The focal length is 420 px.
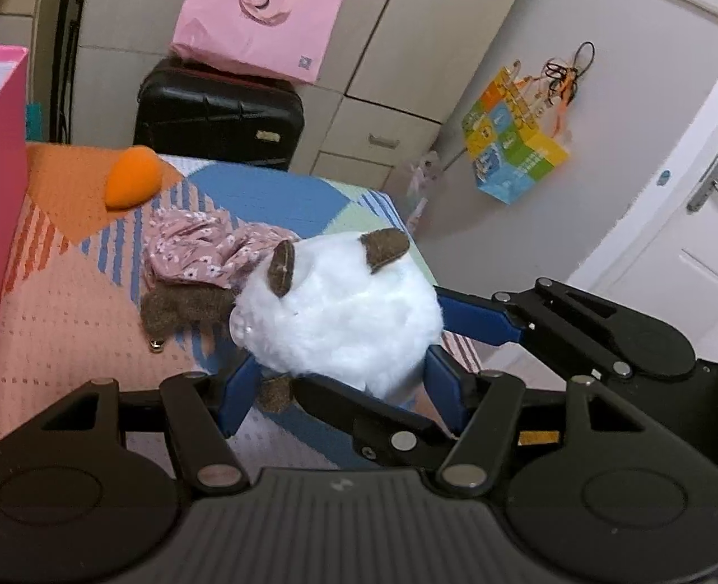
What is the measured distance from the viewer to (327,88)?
37.88 inches

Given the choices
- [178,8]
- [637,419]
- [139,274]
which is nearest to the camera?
[637,419]

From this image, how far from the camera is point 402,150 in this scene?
1195 mm

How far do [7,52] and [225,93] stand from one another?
0.611m

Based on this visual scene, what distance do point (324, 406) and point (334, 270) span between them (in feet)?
0.149

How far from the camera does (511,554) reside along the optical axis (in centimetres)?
4.5

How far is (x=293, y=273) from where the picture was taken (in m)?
0.143

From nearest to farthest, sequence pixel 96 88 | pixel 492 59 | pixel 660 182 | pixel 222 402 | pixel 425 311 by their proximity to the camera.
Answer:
pixel 222 402, pixel 425 311, pixel 660 182, pixel 96 88, pixel 492 59

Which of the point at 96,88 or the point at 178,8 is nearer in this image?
the point at 178,8

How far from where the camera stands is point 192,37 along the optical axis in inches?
25.13

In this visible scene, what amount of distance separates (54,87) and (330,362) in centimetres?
80.9

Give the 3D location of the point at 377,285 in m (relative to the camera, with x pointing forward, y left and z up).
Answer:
(0.144, -0.006, 0.002)

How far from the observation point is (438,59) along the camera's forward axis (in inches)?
38.46

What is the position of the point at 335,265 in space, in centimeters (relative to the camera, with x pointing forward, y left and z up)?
(14.3, 0.8, 0.9)

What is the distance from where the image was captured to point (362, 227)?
373mm

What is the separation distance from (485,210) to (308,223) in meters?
0.765

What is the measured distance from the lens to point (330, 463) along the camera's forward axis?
8.31 inches

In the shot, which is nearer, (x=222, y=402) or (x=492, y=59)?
(x=222, y=402)

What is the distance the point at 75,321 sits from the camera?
194 millimetres

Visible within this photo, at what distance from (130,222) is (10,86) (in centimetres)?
13.1

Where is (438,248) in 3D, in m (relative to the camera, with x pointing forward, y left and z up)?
(1.171, -0.225, 0.122)

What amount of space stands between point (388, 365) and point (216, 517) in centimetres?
9.8

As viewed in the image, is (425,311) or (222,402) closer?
(222,402)
